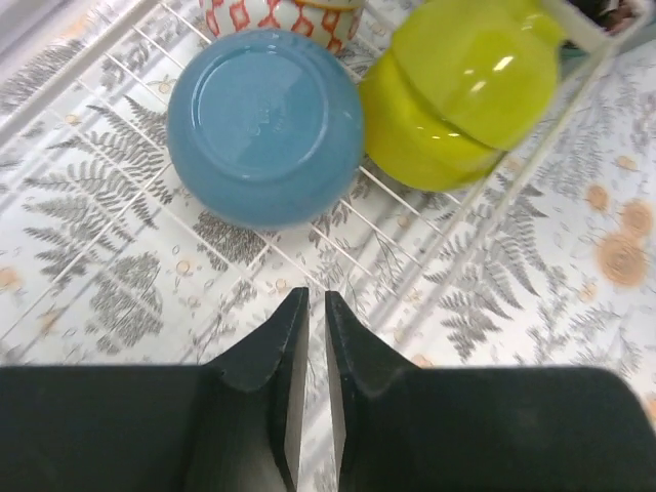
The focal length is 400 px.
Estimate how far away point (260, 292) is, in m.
0.295
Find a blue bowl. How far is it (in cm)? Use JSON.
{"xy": [264, 123], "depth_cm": 20.2}
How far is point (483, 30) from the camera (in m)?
0.213
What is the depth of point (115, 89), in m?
0.310
